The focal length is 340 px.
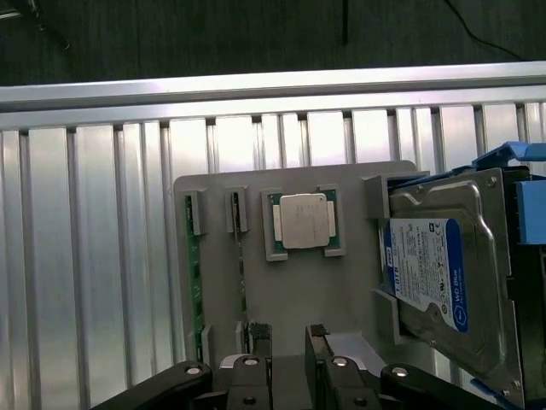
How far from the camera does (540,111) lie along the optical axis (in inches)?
12.02

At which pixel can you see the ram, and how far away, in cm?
[194, 273], 26.2 cm

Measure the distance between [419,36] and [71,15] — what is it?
1.217m

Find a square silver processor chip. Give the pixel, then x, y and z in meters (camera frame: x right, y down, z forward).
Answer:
(303,220), at (0.025, 0.009, 0.269)

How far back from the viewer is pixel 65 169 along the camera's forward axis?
0.931 feet

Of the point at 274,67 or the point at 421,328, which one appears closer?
the point at 421,328

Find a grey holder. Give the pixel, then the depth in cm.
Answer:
(341, 283), 28.2 cm

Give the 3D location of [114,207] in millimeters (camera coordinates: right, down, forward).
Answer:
(-134, -2, 285)

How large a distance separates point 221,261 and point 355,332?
0.127 m

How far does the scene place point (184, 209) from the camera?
0.256m

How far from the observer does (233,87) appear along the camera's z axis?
11.50 inches

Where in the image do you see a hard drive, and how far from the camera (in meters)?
[444,273], 0.184 meters

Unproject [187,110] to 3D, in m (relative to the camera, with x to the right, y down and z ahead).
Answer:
(-0.074, -0.085, 0.291)

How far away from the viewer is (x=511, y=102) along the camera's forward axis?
30.4cm

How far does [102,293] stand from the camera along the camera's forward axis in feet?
0.925

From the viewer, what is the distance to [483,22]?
1.212m

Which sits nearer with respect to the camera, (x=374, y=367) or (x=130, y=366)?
(x=374, y=367)

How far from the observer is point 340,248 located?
272 mm

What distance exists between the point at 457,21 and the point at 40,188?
1.430 meters

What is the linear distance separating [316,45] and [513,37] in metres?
0.728
